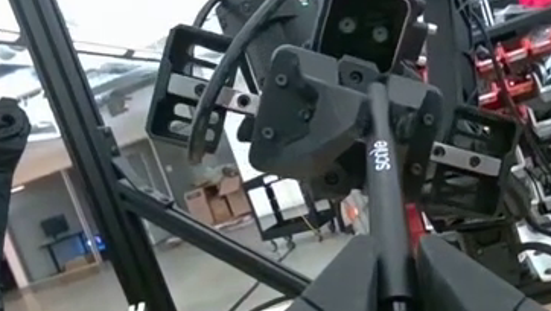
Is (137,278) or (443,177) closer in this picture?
(443,177)

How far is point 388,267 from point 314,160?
0.351ft

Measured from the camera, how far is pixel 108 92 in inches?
190.95

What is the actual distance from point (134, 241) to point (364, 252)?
484mm

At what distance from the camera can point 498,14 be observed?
1.959 meters

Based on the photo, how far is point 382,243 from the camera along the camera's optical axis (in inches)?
4.05

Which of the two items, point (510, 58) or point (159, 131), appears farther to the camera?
point (510, 58)

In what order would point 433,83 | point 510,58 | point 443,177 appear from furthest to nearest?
point 510,58 > point 433,83 > point 443,177

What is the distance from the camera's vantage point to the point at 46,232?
4.968 metres

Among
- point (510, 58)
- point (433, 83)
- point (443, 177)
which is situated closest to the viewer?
point (443, 177)

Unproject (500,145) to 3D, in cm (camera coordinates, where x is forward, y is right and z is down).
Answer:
(24.7, 12.0, -0.5)

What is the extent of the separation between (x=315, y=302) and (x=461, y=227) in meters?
0.402

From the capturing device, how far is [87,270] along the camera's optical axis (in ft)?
16.422

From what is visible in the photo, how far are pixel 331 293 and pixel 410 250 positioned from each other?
36mm

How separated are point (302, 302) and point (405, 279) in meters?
0.032

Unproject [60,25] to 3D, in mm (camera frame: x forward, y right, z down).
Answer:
(546, -220, -135)

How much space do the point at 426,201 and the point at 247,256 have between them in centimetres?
27.9

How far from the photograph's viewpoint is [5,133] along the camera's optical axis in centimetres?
74.0

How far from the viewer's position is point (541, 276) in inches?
16.34

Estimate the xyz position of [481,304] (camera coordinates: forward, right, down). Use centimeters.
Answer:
(6.7, 3.0, 2.2)

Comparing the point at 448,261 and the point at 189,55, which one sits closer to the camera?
the point at 448,261

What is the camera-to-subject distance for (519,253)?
442 mm

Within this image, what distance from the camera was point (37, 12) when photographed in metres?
0.539
